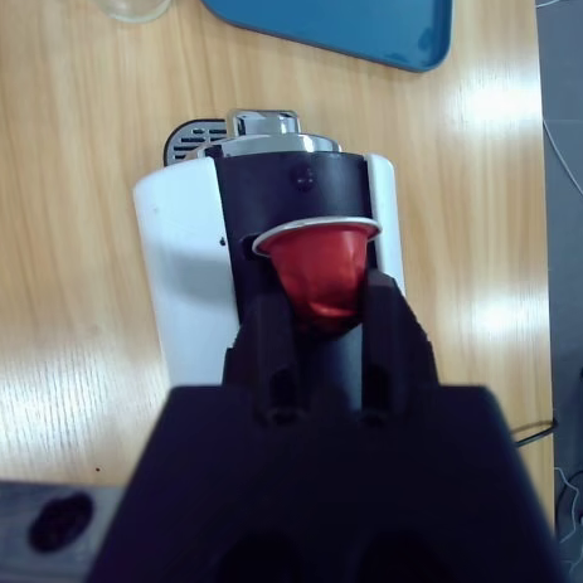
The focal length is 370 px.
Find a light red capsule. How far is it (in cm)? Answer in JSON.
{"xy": [320, 266], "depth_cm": 10.1}
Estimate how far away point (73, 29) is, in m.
0.266
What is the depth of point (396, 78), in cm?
35.8
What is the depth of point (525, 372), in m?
0.452
